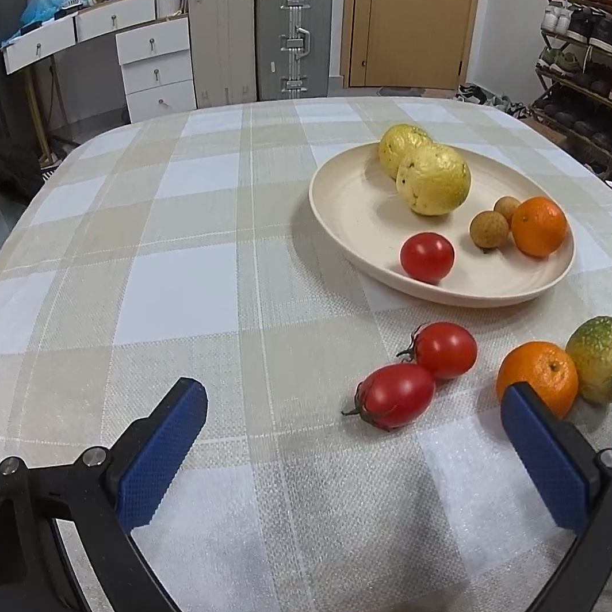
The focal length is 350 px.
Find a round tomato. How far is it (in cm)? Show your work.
Location: (446, 350)
Edge pixels: (418, 328), (470, 369)
Size in pixels = sqrt((470 - 418)^2 + (369 - 328)^2) = 66 px
Actual size: about 3.8 cm
Distance from the camera = focal length * actual size / size in pixels = 350 * 3.8 / 66 = 20.2 cm
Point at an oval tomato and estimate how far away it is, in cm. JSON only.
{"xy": [396, 396], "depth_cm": 16.5}
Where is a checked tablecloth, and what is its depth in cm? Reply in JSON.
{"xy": [179, 287], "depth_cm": 23.9}
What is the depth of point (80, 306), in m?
0.22
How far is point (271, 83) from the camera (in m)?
1.56
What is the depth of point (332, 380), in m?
0.20
